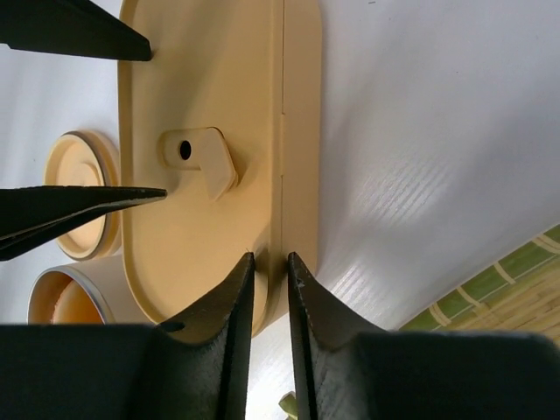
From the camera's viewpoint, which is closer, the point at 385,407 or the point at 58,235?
the point at 385,407

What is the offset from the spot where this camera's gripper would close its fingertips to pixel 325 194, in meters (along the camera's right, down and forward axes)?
(0.027, -0.030, 0.028)

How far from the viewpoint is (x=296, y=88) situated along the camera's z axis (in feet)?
0.465

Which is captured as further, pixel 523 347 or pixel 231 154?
pixel 231 154

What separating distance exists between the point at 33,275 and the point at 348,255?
0.377 metres

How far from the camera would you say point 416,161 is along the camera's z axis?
151 millimetres

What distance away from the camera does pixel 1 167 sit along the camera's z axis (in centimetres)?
40.2

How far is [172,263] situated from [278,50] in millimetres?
115

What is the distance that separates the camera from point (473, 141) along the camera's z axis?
0.139 metres

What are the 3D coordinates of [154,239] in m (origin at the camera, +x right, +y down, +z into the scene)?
(-0.068, 0.014, 0.185)

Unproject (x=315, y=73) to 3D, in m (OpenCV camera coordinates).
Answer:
(0.016, -0.063, 0.155)

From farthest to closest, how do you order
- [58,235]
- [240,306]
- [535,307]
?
[58,235] > [535,307] > [240,306]

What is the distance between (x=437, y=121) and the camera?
14.5 cm

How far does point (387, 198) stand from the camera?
16.0 centimetres

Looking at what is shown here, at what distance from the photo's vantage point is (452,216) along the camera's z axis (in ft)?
0.477

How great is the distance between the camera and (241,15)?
140mm

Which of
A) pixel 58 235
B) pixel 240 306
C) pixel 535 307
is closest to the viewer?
pixel 240 306

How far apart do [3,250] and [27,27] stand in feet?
0.308

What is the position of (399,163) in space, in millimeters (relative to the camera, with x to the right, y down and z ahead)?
(54, -23, 155)

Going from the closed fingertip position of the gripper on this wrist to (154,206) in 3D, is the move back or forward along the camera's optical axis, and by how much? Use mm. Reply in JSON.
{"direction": "forward", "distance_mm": 35}

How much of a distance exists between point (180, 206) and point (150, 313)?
6.4 cm

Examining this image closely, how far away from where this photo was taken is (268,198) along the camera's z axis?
13.4 centimetres

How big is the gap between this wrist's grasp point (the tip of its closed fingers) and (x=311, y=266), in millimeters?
28

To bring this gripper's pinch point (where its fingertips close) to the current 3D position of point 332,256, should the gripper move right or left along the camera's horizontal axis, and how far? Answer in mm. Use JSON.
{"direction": "right", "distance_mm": 31}

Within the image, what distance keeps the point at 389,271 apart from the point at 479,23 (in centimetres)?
11.0

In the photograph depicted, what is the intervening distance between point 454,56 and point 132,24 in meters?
0.158

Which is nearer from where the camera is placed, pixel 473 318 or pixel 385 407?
pixel 385 407
